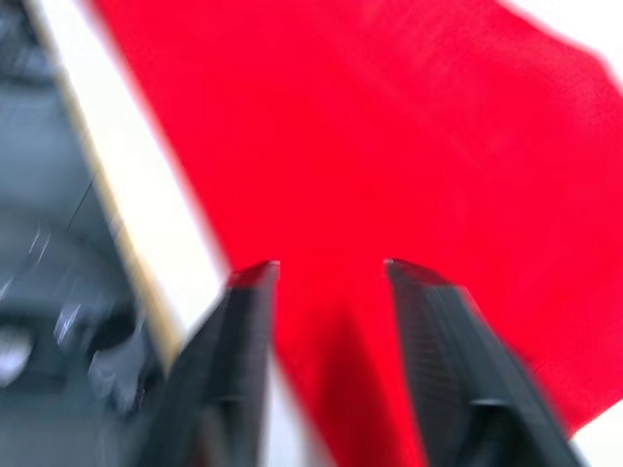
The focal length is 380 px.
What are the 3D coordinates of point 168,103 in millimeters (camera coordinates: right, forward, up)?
(-68, 179, 59)

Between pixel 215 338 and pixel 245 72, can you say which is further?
pixel 245 72

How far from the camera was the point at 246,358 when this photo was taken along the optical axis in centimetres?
6.4

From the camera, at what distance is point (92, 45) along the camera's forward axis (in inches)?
7.71

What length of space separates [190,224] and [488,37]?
19.9 centimetres

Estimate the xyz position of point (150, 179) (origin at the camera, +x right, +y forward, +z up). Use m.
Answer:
(-0.066, 0.156, 0.021)

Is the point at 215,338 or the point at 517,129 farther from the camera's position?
the point at 517,129

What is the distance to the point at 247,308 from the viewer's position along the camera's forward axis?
0.072 metres

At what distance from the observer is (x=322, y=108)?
180 millimetres

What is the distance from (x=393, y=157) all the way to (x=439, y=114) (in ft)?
0.132

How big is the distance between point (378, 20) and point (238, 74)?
9.0cm

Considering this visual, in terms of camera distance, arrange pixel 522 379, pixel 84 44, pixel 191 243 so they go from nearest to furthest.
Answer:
pixel 522 379 → pixel 191 243 → pixel 84 44

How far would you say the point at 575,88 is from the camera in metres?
0.206

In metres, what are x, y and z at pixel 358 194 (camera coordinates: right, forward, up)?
(0.019, 0.158, 0.015)

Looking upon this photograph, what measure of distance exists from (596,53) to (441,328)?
0.823ft

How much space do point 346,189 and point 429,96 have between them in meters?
0.077

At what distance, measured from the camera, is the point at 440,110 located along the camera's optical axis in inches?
7.46

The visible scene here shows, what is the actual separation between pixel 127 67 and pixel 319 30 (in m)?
0.103

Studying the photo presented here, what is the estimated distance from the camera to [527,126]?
0.190 meters

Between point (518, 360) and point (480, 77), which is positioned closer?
point (518, 360)

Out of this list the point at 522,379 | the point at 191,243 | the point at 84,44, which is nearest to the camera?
the point at 522,379

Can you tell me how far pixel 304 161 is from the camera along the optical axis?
0.533 feet

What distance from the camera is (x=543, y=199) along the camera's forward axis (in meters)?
0.170
